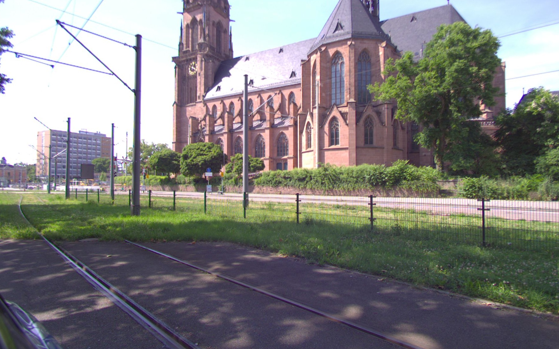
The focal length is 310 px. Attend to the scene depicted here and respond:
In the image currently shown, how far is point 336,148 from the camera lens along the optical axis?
4085 centimetres

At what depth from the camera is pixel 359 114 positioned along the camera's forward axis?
40629 millimetres

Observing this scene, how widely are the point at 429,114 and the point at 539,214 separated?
1781 centimetres

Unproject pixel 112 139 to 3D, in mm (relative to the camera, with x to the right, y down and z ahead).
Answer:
(-16513, -3367, 30296)

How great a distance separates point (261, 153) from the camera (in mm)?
60068

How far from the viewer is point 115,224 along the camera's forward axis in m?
10.2

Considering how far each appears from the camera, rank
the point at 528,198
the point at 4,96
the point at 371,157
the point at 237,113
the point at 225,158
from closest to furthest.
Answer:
the point at 4,96
the point at 528,198
the point at 371,157
the point at 225,158
the point at 237,113

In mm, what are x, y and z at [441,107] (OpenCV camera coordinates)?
(16495, -6653, 31387)

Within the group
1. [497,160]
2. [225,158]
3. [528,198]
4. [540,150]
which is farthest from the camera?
[225,158]

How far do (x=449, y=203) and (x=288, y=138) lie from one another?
119 feet

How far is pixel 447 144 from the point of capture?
3299 cm

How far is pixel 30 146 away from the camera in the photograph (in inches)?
1739

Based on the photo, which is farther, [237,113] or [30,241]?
[237,113]

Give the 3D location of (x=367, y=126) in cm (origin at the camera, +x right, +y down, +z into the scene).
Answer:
(1165, -615, 4059)

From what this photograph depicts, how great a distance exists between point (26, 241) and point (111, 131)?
82.1 ft

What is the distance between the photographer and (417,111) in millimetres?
30820

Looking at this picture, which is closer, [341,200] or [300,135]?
[341,200]

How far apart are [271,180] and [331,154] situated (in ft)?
28.9

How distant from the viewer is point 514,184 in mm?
27178

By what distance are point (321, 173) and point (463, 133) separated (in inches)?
570

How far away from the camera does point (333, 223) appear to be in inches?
436

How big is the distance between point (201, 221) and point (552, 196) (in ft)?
89.0

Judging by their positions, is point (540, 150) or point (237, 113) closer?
point (540, 150)
